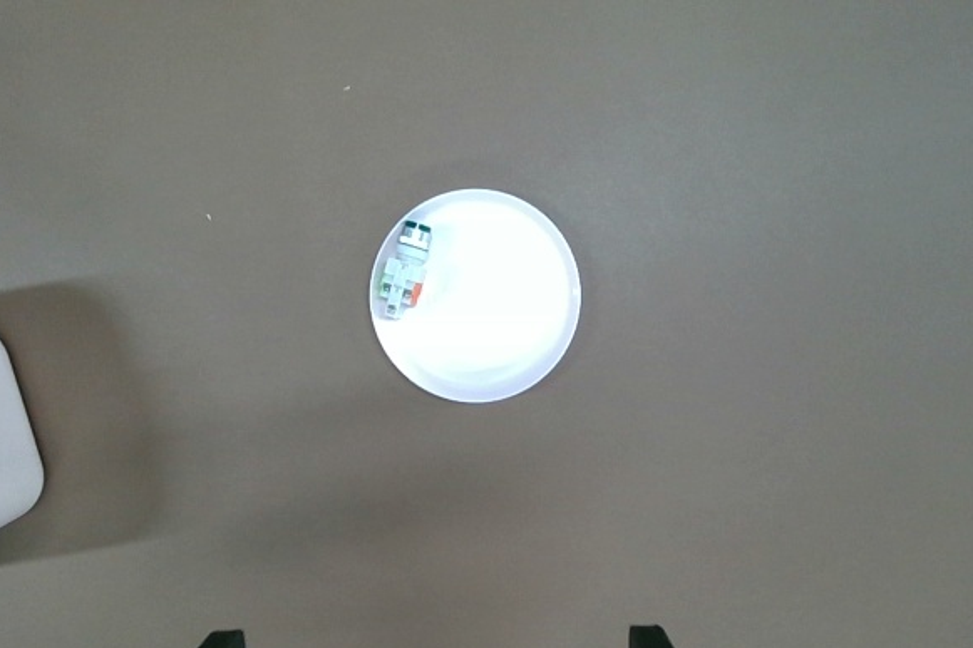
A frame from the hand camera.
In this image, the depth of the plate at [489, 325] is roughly 584 mm.
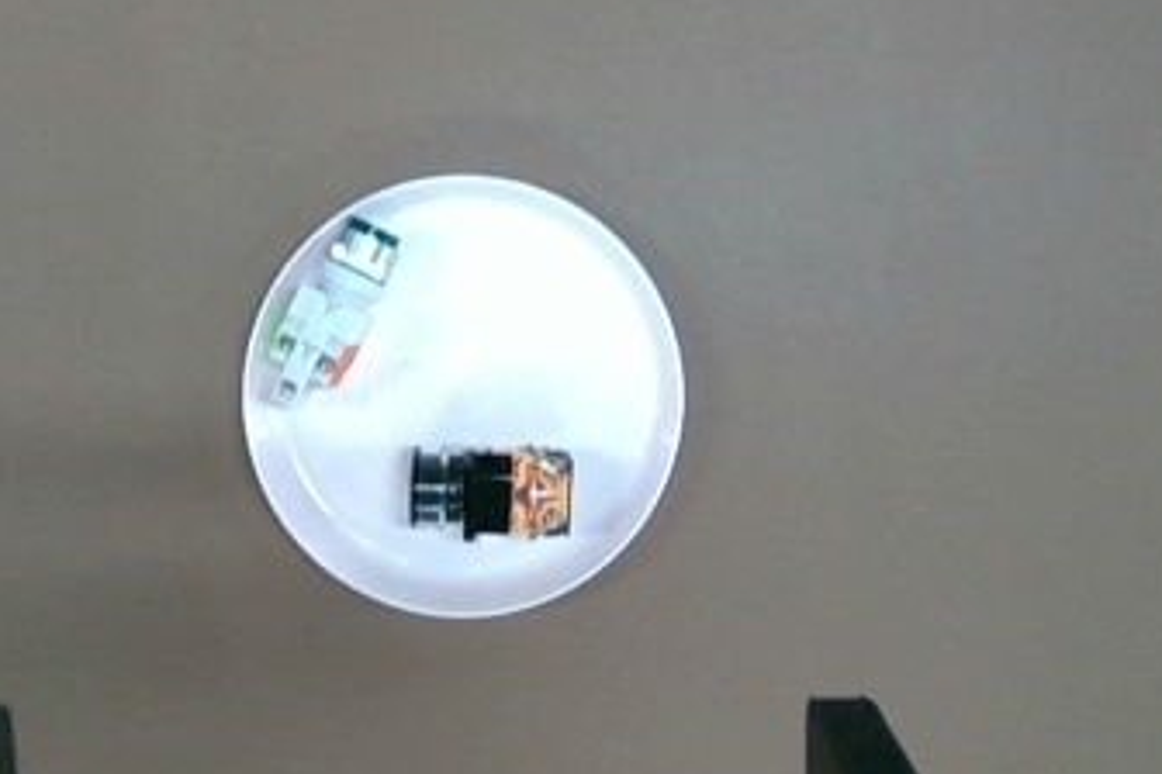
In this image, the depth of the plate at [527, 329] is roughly 577 mm.
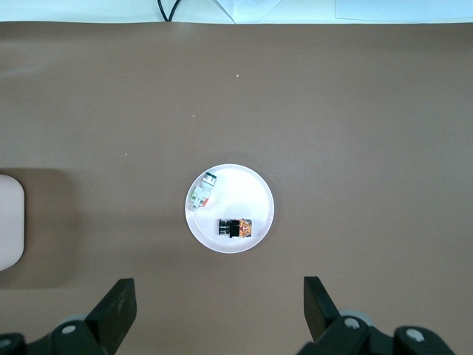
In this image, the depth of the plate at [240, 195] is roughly 610 mm.
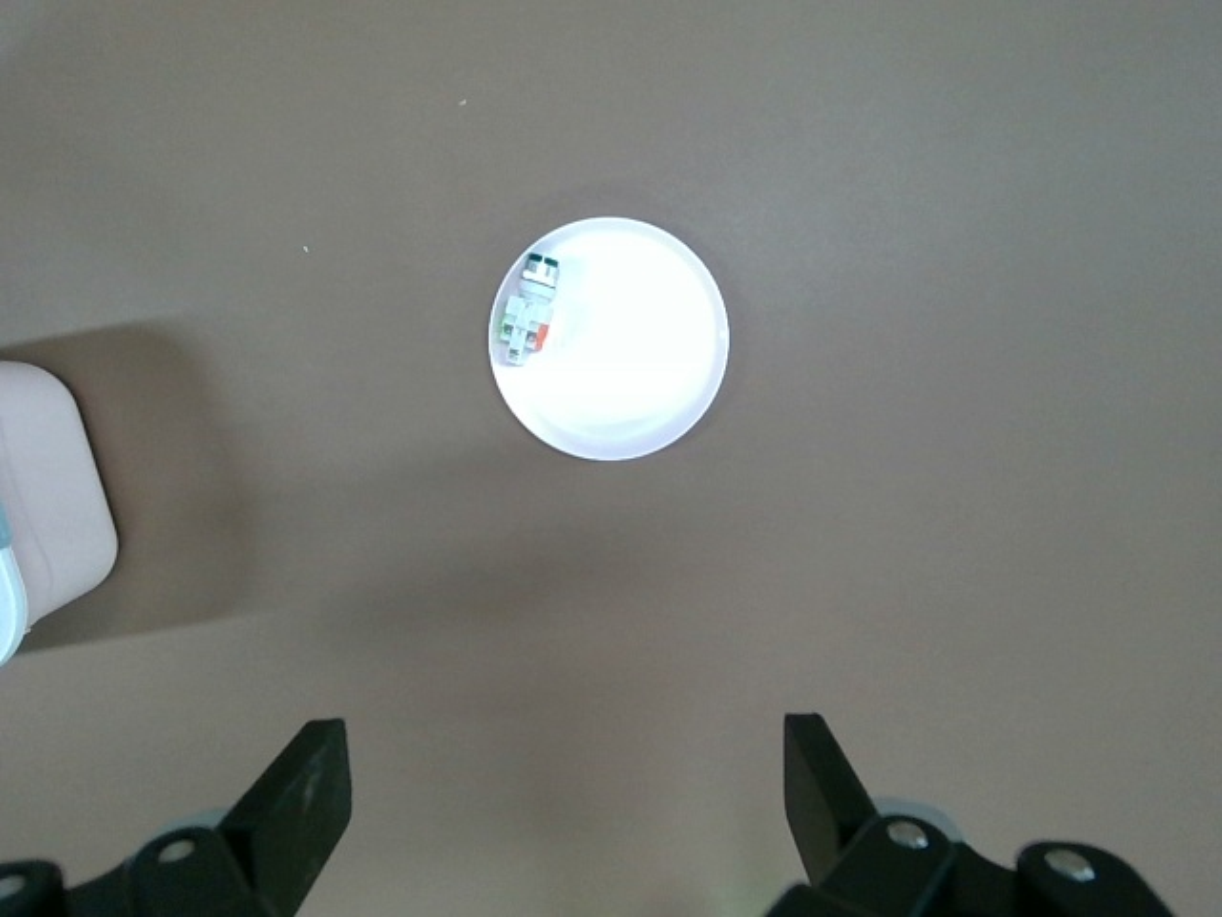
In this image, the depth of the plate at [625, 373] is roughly 586 mm.
